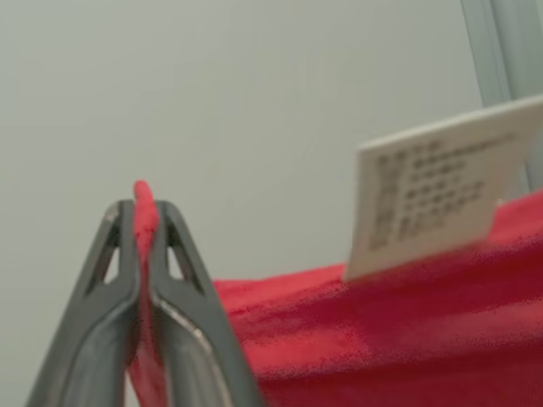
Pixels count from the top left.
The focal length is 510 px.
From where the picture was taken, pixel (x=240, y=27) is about 44.2 centimetres away.
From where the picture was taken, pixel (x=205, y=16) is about 43.4 centimetres away.
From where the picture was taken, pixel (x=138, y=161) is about 42.7 centimetres away.
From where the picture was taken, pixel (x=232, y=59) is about 44.2 centimetres away.
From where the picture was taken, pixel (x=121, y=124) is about 42.3 centimetres away.
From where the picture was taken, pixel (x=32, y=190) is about 40.5 centimetres away.
